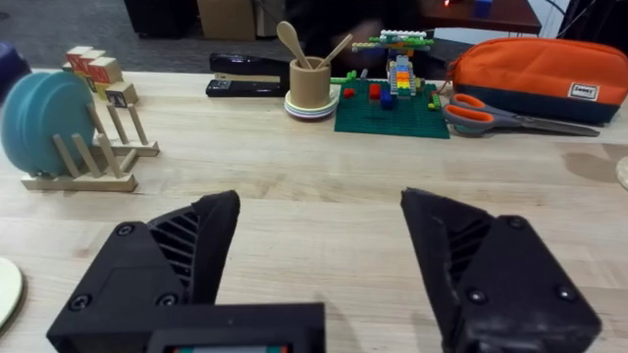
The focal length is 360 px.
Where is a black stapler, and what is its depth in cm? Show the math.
Location: (251, 76)
Opposite edges: (247, 56), (247, 96)
Apparent span = 96 − 56 = 40 px
True span ≈ 6.3 cm
Depth = focal length × true span ÷ apparent span = 360 × 6.3 ÷ 40 = 56.7 cm
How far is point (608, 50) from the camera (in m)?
0.494
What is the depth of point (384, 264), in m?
0.341
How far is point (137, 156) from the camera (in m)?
0.469
